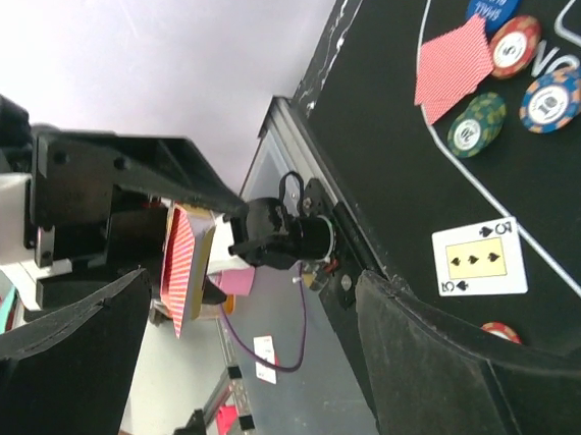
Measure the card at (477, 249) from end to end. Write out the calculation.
True size ≈ 6.4 cm
Endpoints: (474, 224), (484, 295)
Apparent size = √((484 - 474)² + (295 - 224)²) = 72 px
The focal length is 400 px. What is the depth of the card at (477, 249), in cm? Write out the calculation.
Distance = focal length · true size / apparent size = 400 · 6.4 / 72 = 35.6 cm
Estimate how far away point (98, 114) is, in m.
0.68
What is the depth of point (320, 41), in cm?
61.3
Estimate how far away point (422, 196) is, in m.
0.42
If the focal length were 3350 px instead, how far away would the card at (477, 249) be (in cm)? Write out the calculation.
Distance = focal length · true size / apparent size = 3350 · 6.4 / 72 = 297.8 cm
